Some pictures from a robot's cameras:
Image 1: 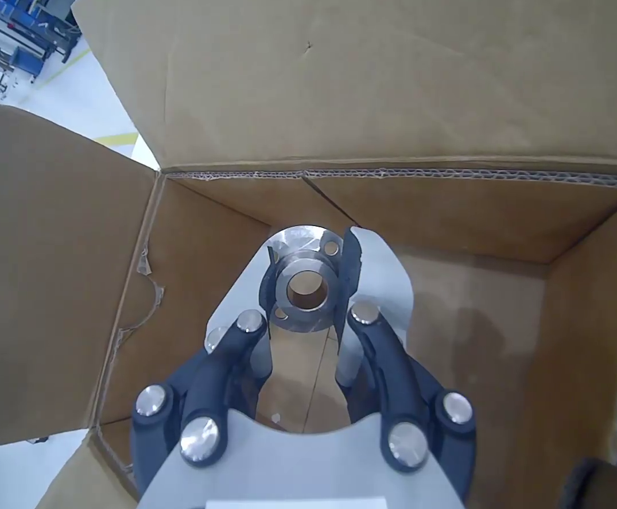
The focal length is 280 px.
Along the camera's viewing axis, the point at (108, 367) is 225 mm out.
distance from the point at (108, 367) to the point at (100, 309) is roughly 52 mm
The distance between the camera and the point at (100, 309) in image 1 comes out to 215 mm.
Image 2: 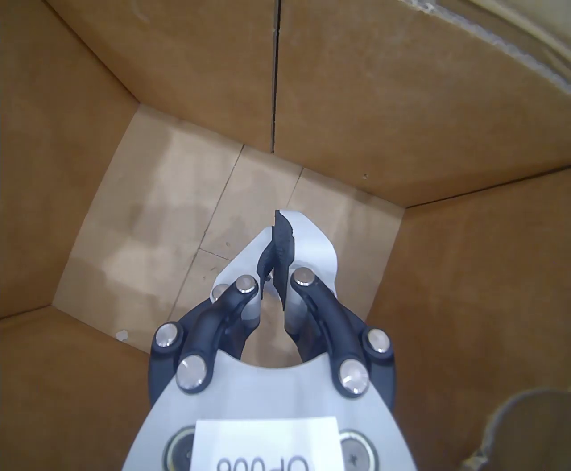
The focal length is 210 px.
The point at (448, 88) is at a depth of 74 mm.
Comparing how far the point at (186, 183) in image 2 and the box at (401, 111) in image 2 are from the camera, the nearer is the box at (401, 111) in image 2.
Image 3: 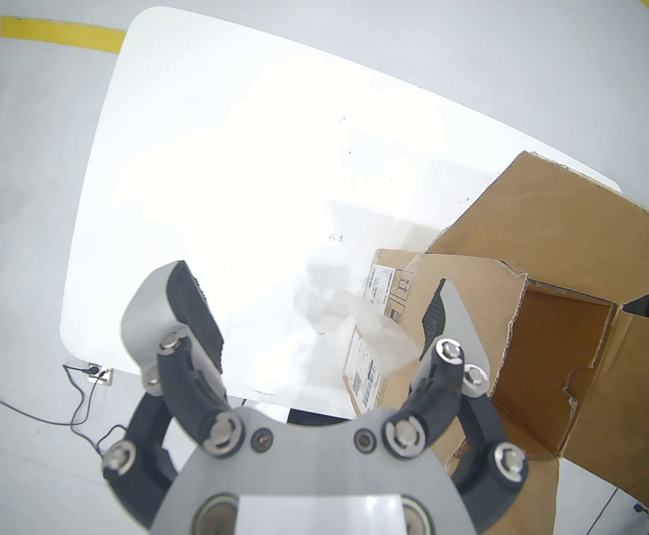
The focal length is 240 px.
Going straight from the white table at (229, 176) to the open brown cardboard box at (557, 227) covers 400 mm.
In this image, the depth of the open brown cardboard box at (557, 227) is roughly 186 mm.
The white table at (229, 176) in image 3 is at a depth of 377 mm.
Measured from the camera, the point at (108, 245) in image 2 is 206 mm away.
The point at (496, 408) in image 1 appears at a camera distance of 202 mm.
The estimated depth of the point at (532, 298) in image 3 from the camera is 416 mm.
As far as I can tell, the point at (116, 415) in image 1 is 234 mm from the camera.
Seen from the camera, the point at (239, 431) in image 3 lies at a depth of 62 mm.
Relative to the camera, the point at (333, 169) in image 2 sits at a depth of 187 mm.
